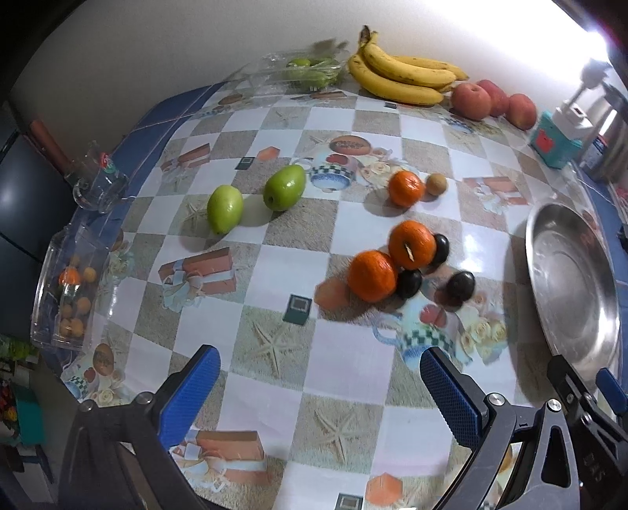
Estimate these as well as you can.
I need to know if the spot at <222, 436> is closer than 400 mm to the camera. (yes/no)
Answer: yes
Along the viewing direction, how far away is the spot at <145, 234>?
Answer: 254 mm
How much larger is the depth of the spot at <234, 230> than that of the spot at <154, 410>?
Answer: 182 mm
Along the viewing direction, how far away is the spot at <137, 259>?
Answer: 240 mm
Is the spot at <281, 98> more distant from the camera than 670 mm? (yes/no)
Answer: no
what is distance of the spot at <220, 84> to the camera
Answer: 408 mm
How far is it from the spot at <137, 259> over to the spot at <281, 98>?
Answer: 342 mm
